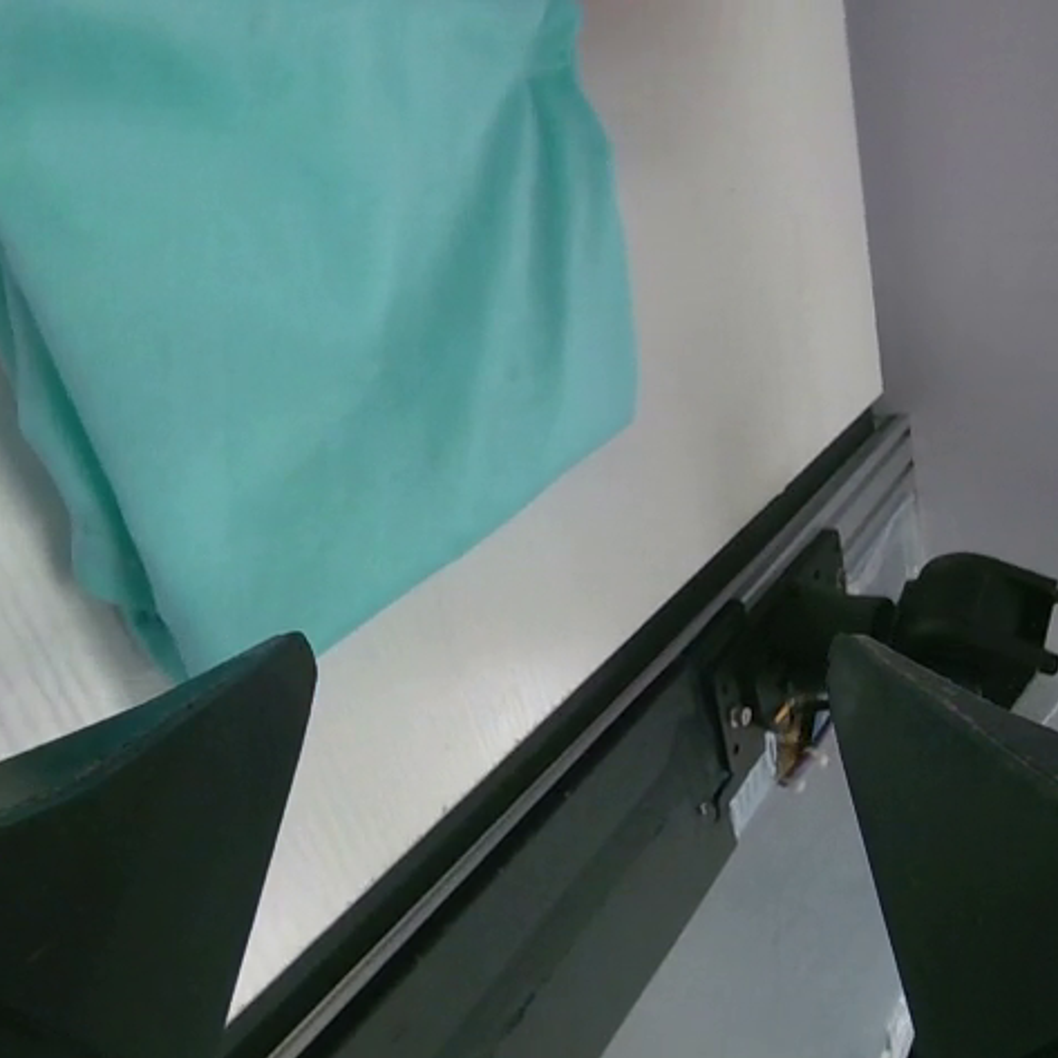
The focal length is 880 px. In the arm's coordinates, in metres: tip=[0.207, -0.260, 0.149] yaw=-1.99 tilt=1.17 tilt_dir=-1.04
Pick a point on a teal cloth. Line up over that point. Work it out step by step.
Teal cloth: pixel (289, 251)
Going straight down, the gripper lands at: (204, 610)
Gap right in the image ≈ 0.026 m
Gap up in the image ≈ 0.094 m
Image right, in the arm's axes = (cos(yaw), sin(yaw)) = (cos(-1.99), sin(-1.99)) = (-0.407, -0.913)
Image up, in the arm's axes = (-sin(yaw), cos(yaw)) = (0.913, -0.407)
Move = gap right × image right + gap up × image up = 0.026 × (-0.407, -0.913) + 0.094 × (0.913, -0.407) = (0.075, -0.062) m
Goal = tip + move = (0.207, -0.260) + (0.075, -0.062) = (0.282, -0.322) m
Distance to move = √(0.075² + (-0.062)²) = 0.097 m
Lined up before the move (within 0.02 m)? 0.097 ≥ 0.02, so no
